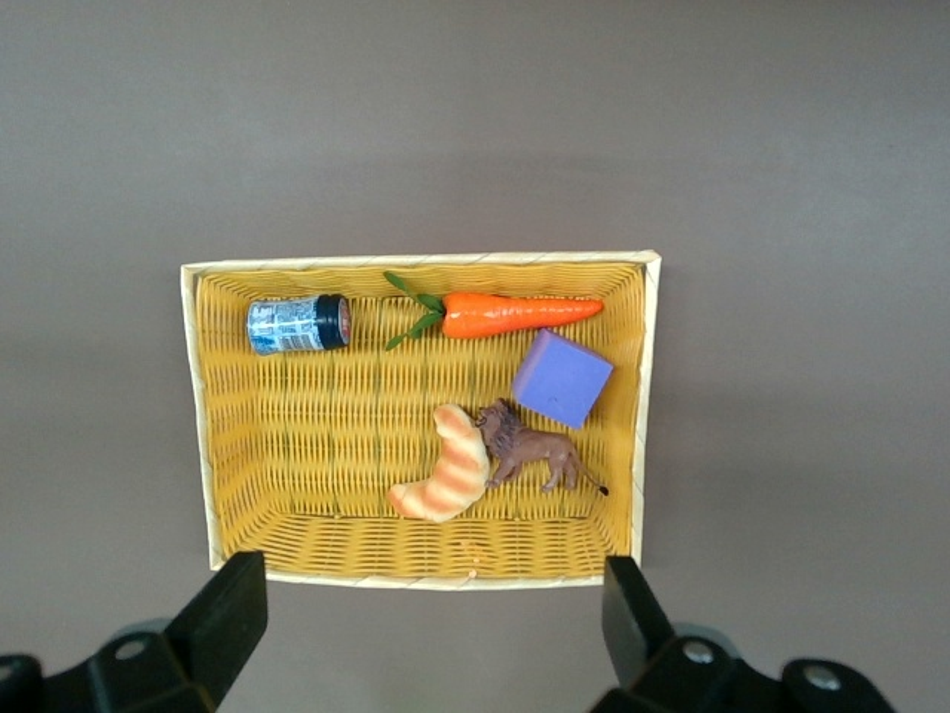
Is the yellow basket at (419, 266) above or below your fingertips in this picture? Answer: above
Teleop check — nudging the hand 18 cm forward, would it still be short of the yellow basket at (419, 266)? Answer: yep
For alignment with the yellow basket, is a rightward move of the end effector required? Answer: nope
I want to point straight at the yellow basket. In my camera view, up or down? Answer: up
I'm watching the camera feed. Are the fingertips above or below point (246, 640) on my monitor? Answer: above
